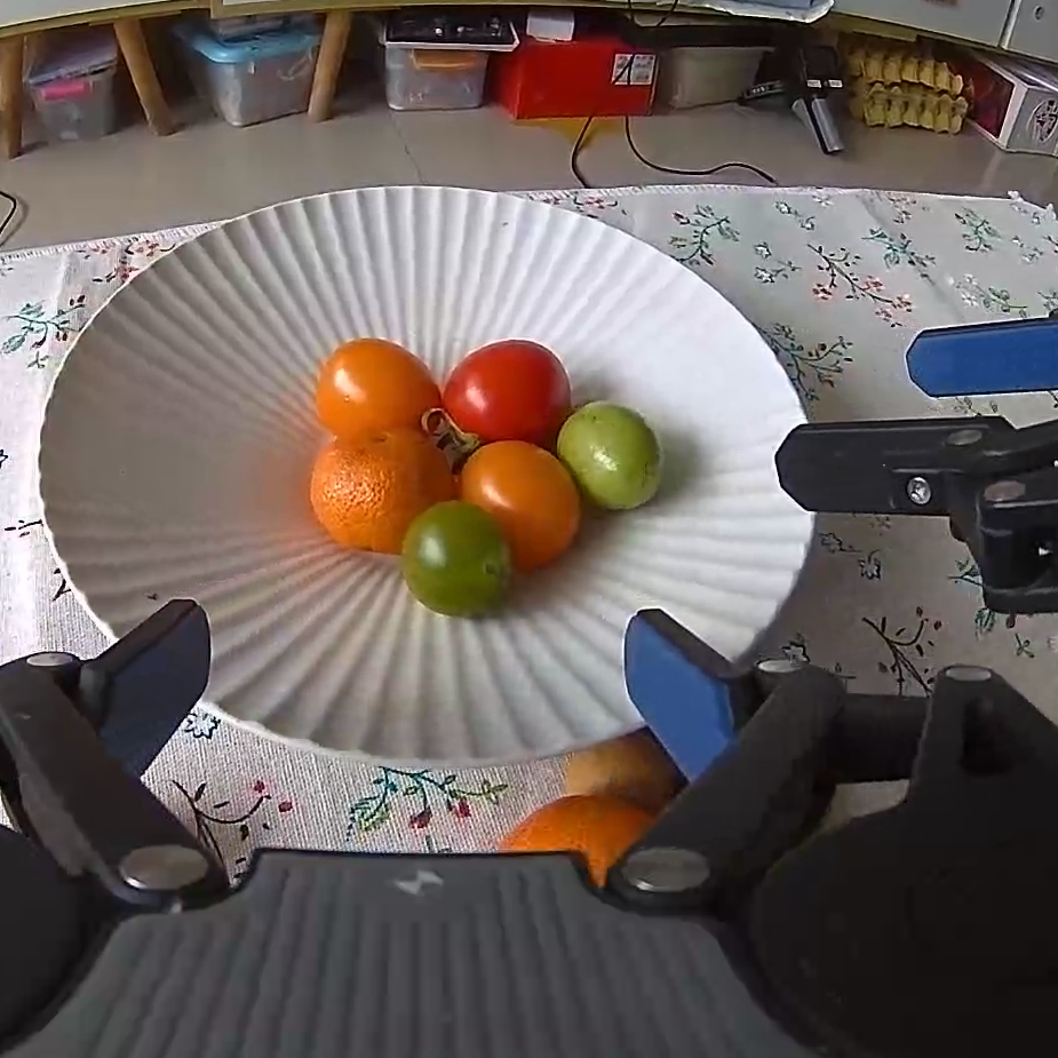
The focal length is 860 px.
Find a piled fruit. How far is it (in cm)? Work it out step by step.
Pixel: (464, 479)
Edges: (311, 476), (658, 479)
Size in pixels = √((658 - 311)² + (479 - 476)²) = 347 px
Actual size ≈ 8.9 cm
Distance = focal length · actual size / size in pixels = 860 · 8.9 / 347 = 22.1 cm
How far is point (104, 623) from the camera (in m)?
0.169
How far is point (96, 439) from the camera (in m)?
0.218
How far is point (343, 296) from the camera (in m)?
0.281
